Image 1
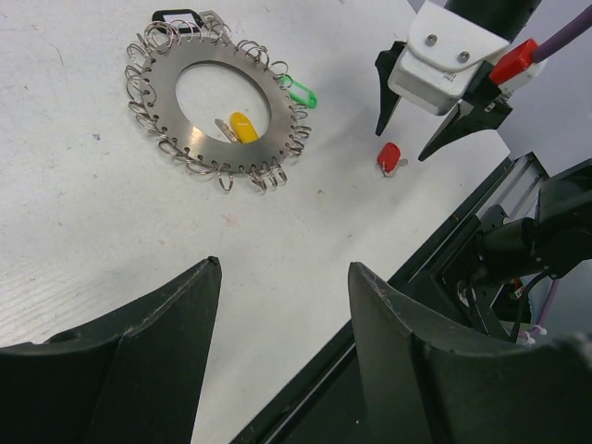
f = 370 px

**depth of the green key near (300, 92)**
roughly 0.375 m

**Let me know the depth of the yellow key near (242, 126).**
roughly 0.316 m

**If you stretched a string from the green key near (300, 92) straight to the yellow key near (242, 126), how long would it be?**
roughly 0.093 m

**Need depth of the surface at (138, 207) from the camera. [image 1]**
roughly 0.250 m

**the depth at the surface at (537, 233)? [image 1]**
roughly 0.352 m

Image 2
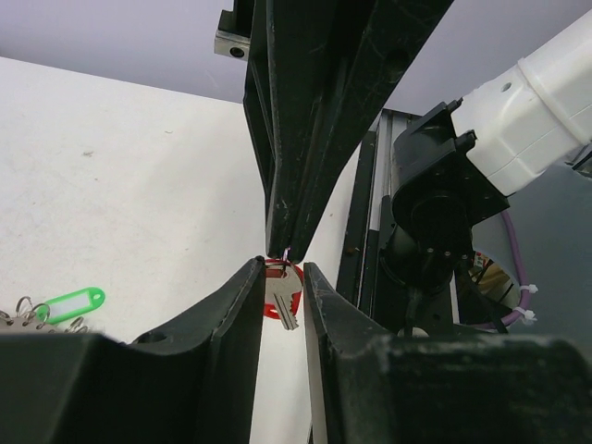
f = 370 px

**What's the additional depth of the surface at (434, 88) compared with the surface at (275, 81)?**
roughly 0.411 m

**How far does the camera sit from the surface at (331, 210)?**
roughly 0.401 m

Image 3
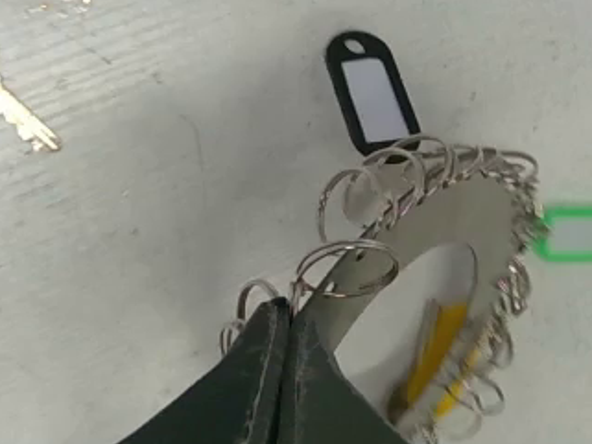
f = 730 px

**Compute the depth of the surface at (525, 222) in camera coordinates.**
roughly 0.269 m

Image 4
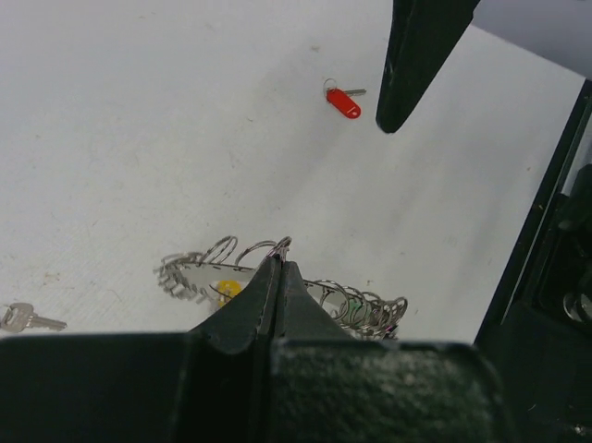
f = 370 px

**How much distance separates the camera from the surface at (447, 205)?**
roughly 0.384 m

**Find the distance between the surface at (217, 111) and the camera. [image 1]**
roughly 0.315 m

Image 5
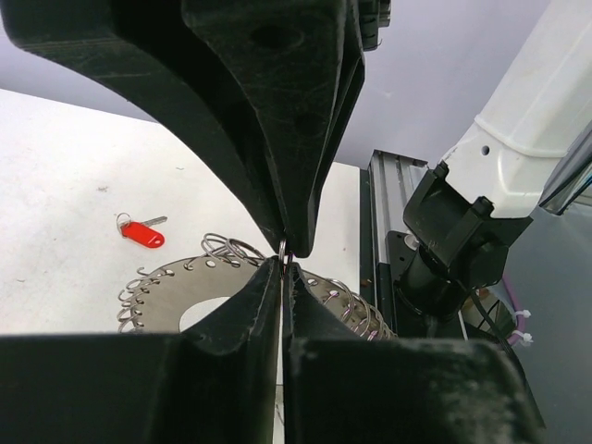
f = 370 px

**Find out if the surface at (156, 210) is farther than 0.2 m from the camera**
yep

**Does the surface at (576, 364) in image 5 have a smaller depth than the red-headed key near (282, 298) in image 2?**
nope

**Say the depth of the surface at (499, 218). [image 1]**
roughly 0.487 m

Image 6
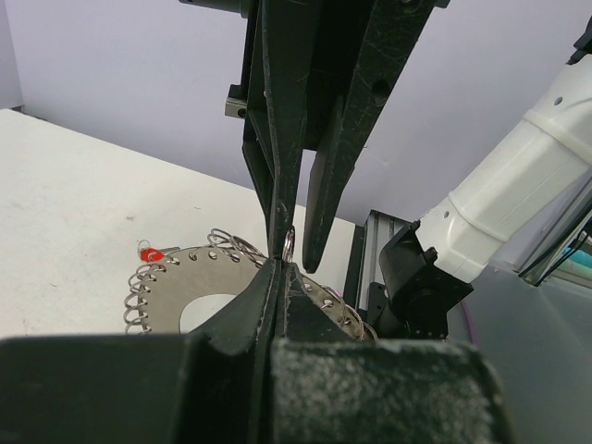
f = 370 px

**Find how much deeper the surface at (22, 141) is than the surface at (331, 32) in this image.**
roughly 0.463 m

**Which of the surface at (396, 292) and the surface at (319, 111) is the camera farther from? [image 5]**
the surface at (396, 292)

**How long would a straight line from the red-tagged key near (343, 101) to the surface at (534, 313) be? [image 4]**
roughly 0.300 m

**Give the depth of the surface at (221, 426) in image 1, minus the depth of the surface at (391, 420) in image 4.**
0.199 m

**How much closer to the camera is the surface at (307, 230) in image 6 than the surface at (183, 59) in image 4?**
0.286 m

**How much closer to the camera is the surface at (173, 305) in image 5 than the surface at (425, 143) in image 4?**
0.234 m

